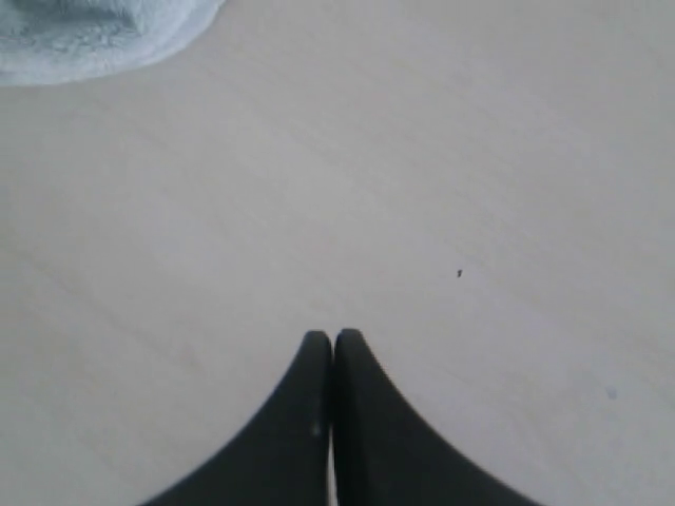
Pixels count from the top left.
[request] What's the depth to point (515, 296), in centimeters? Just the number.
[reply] 21.1
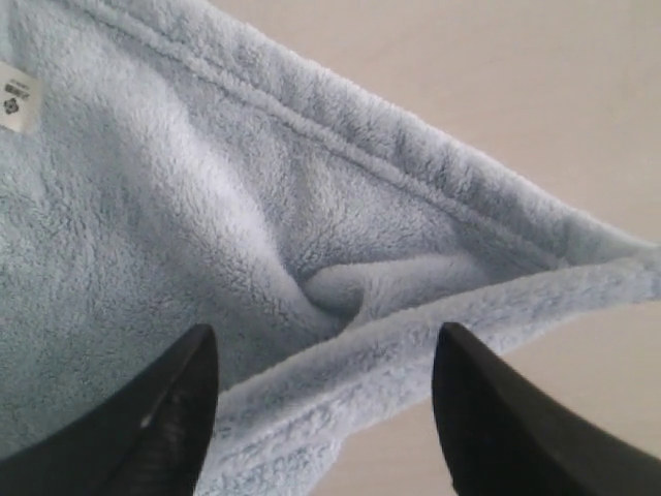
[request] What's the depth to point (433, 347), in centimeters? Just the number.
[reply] 14.7
